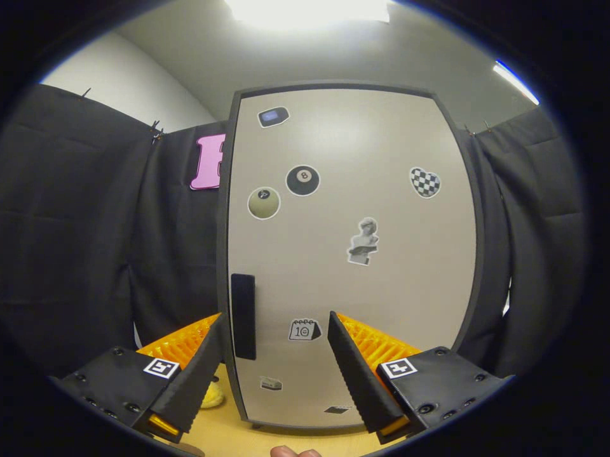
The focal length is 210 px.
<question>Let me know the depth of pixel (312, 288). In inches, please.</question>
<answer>about 9.5 in</answer>
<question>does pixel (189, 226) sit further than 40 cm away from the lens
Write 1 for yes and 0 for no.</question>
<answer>1</answer>
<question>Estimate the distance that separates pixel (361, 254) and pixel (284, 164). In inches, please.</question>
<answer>about 6.6 in</answer>
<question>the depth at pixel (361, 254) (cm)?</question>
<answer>about 23.7 cm</answer>
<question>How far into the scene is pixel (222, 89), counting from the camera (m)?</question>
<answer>about 1.734 m</answer>
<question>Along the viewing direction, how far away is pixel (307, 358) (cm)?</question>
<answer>about 23.2 cm</answer>
